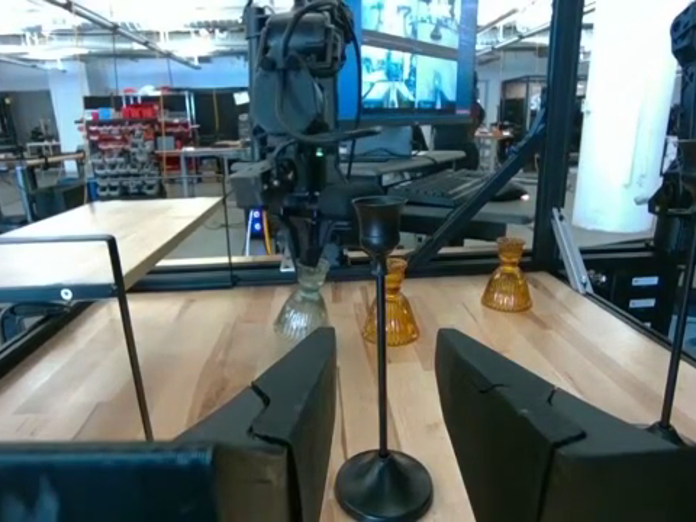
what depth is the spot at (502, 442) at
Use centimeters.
7.2
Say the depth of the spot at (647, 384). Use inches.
18.1
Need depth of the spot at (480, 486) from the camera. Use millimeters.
81
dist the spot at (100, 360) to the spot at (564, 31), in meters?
0.749
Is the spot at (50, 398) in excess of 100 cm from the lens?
No
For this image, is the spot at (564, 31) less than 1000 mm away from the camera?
Yes
